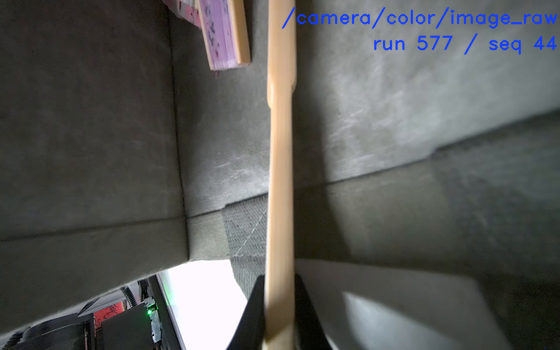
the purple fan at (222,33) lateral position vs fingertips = 3.0 cm left
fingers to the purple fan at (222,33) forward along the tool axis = 5.8 cm
